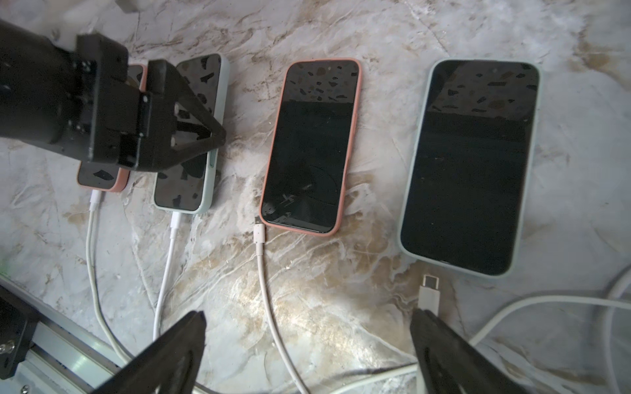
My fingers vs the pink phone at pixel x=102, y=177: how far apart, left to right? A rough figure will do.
About 25 centimeters to the left.
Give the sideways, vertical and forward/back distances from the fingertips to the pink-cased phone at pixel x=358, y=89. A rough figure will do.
4 centimeters to the right, 8 centimeters up and 15 centimeters forward from the fingertips.
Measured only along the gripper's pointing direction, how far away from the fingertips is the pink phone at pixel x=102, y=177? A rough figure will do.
Looks like 17 centimeters.
